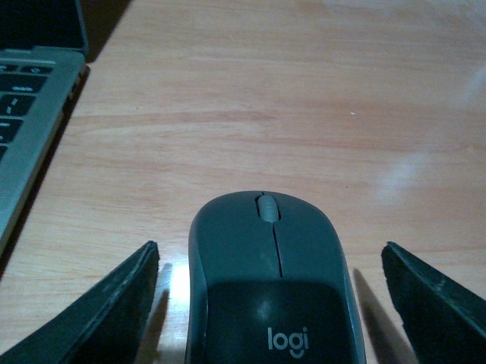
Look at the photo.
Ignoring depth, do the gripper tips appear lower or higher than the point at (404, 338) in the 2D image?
Higher.
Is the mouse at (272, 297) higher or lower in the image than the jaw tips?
Lower.
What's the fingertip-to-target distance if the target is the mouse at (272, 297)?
16 millimeters.
